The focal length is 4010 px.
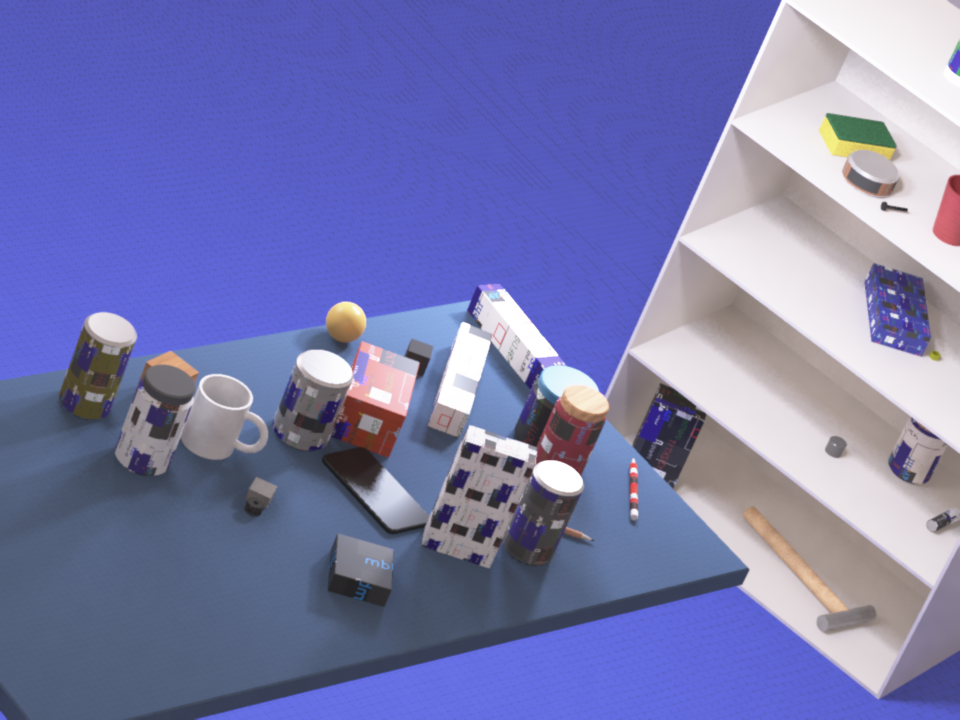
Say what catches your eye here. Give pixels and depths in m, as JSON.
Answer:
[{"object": "block", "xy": [262, 491], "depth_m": 4.867}]

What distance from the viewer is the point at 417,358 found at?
17.061ft

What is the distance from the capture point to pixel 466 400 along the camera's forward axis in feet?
16.834

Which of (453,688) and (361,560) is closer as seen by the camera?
(361,560)

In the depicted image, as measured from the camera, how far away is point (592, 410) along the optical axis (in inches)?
198.22

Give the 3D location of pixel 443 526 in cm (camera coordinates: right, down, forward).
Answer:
(-4.5, 20.3, 489.7)

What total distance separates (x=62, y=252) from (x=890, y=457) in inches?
54.90

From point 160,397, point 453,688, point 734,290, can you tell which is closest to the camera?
point 160,397

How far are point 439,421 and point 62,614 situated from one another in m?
0.721

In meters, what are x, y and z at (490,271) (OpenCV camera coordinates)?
(0.018, -0.154, 6.985)

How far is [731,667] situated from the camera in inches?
247.80

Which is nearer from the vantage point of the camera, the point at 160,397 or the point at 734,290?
the point at 160,397

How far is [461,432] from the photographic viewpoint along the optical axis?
512.4 centimetres

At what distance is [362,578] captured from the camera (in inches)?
188.04

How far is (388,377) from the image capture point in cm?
506.2

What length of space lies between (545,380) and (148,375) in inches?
23.02

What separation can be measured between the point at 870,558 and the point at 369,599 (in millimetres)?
2030

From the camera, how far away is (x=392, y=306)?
6791 mm
